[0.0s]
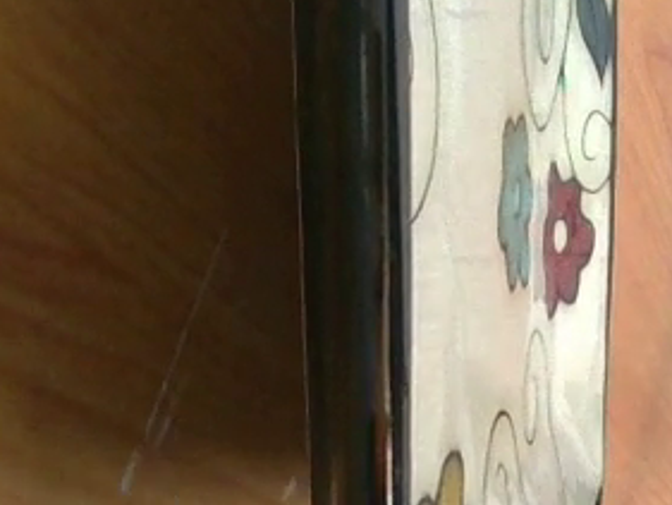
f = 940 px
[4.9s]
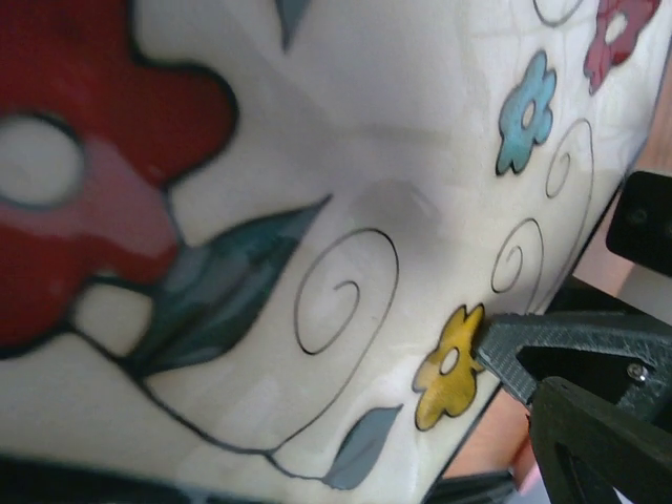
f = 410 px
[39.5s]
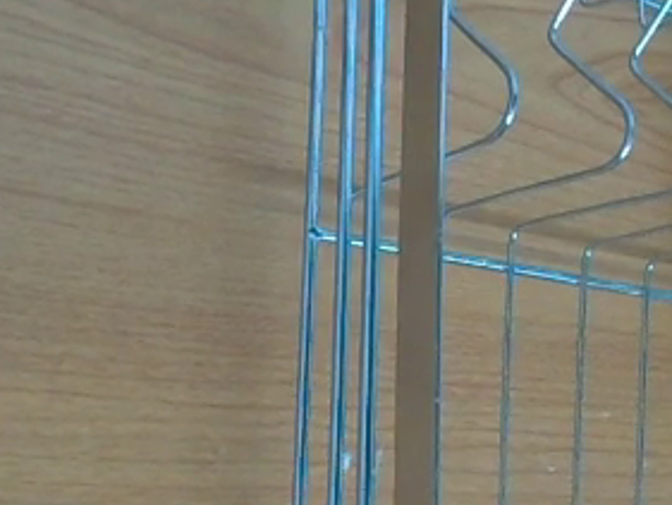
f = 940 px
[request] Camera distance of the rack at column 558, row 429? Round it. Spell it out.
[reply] Thirty-three centimetres.
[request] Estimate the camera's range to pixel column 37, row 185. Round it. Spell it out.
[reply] Twenty-six centimetres.
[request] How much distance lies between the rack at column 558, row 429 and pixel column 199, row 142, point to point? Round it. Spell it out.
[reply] Sixteen centimetres.
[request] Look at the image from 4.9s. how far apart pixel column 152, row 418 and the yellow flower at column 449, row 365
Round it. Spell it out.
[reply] Eleven centimetres.
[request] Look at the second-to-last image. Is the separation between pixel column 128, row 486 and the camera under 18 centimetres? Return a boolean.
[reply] True
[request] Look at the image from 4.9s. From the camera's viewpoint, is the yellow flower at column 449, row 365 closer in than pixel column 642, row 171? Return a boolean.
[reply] True
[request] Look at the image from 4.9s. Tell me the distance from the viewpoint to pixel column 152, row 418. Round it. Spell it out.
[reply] Seven centimetres.
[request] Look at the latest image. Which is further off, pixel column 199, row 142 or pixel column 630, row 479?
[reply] Pixel column 630, row 479.
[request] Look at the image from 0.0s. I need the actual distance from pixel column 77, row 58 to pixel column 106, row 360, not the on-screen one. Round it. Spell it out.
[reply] Four centimetres.
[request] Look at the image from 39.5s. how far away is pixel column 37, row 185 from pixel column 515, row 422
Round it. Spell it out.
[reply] Seventeen centimetres.
